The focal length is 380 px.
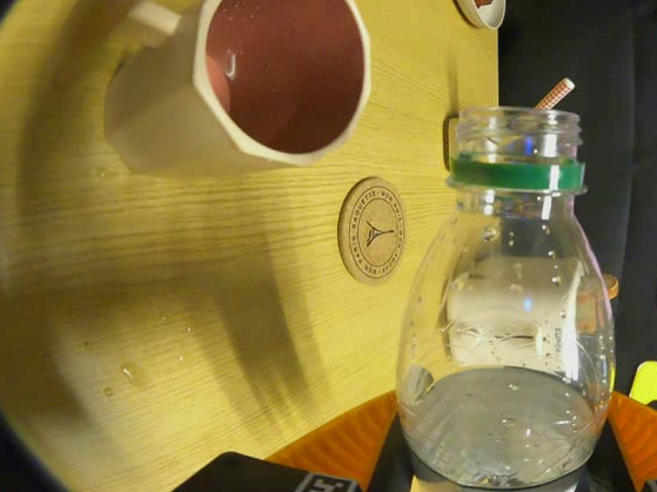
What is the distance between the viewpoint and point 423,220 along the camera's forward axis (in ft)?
1.23

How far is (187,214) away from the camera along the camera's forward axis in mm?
198

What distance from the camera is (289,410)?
238 mm

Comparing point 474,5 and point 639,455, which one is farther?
point 474,5

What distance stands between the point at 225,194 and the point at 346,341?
152mm

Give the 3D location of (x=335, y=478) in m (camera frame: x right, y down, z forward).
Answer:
(-0.006, 0.065, 0.081)

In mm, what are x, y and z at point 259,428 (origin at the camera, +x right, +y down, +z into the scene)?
(-57, 125, 217)

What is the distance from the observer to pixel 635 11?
40.2 cm

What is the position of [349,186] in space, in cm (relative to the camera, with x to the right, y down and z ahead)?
(1.5, -5.2, 29.8)

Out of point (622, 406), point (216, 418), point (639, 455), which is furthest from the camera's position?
point (216, 418)

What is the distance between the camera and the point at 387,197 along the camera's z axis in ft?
1.07

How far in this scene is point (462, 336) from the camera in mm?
86

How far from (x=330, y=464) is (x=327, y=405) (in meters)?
0.18

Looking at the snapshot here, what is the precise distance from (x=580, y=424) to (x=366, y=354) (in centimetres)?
23.6

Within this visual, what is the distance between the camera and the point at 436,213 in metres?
0.40

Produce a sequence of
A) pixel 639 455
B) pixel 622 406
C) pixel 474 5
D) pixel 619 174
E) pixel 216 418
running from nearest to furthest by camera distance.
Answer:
pixel 639 455 < pixel 622 406 < pixel 216 418 < pixel 474 5 < pixel 619 174

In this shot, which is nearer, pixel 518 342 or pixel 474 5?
pixel 518 342

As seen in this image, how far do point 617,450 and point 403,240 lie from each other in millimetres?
287

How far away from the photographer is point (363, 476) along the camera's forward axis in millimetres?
87

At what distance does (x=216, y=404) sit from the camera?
7.77 inches

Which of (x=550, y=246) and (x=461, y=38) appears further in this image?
(x=461, y=38)

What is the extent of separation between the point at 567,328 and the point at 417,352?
0.128ft

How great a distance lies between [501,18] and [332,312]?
0.64 m
